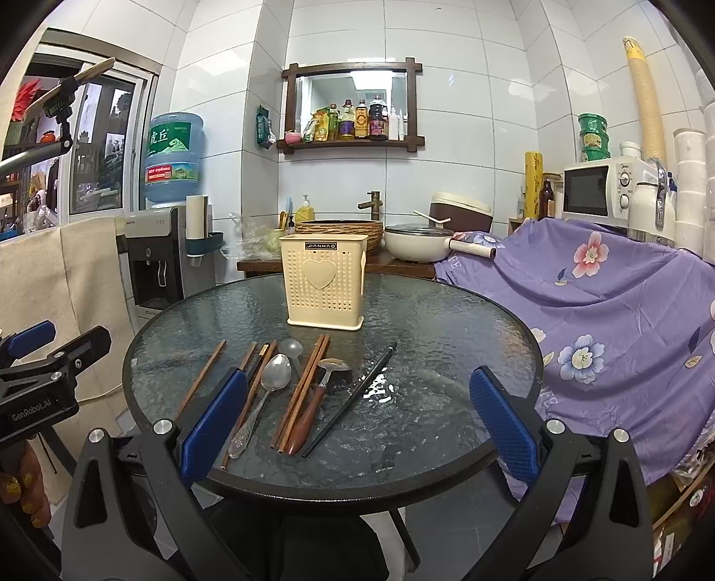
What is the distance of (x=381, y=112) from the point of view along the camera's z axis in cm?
116.8

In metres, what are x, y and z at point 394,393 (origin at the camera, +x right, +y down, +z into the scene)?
(0.045, 0.125, 0.310)

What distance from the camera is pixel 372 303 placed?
0.612 m

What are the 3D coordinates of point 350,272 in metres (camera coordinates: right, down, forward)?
(-0.011, -0.025, 0.444)

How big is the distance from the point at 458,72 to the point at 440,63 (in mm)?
115

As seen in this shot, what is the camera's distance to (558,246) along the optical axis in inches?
32.65

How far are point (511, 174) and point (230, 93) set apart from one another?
4.939ft

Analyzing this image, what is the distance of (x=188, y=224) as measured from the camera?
0.891 m

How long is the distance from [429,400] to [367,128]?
4.313ft

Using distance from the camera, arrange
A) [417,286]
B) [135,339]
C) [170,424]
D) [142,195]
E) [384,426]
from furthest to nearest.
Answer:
[142,195]
[417,286]
[135,339]
[384,426]
[170,424]

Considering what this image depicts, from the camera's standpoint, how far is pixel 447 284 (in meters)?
0.768

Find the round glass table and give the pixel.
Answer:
[469, 313]

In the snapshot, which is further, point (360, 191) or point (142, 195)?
point (360, 191)

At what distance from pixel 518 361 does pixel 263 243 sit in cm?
105.8

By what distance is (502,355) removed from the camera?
38.0cm

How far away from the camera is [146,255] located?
881 millimetres

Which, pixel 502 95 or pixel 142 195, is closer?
pixel 142 195

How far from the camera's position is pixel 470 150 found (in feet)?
4.150
